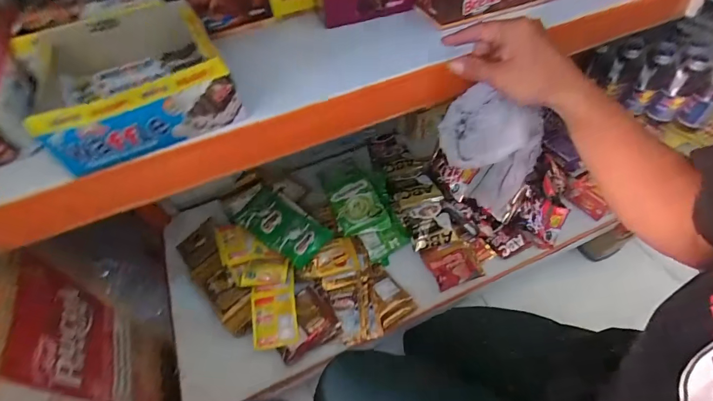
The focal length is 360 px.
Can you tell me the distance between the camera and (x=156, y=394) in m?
0.530

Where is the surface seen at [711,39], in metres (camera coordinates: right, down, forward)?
(0.641, -0.292, 0.649)

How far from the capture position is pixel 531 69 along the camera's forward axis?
34.3 cm

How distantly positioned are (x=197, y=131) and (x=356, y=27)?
0.917ft

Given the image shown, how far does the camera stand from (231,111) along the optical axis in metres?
0.341

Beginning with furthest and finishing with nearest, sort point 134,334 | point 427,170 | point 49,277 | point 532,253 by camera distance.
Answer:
point 427,170, point 532,253, point 134,334, point 49,277

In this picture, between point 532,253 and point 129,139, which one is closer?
point 129,139

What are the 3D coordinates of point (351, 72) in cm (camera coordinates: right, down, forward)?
(-0.9, -22.1, 61.8)

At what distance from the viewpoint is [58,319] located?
1.358 ft

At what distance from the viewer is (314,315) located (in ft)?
1.975

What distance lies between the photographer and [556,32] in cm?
43.8

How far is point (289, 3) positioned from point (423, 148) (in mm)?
519

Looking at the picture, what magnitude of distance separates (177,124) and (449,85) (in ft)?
0.937

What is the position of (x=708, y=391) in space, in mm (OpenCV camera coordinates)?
(195, 105, 198)

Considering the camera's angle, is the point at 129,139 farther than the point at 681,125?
No

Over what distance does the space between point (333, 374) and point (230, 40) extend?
46.5 cm

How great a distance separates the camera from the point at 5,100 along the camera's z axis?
315mm

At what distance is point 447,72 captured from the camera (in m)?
0.388

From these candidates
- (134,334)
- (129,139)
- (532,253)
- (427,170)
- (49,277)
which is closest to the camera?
(129,139)

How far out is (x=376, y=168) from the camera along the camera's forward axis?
0.821 metres

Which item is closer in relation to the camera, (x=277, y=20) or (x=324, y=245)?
(x=277, y=20)

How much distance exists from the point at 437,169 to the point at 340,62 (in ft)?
1.037

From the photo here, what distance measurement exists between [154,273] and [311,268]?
1.161ft
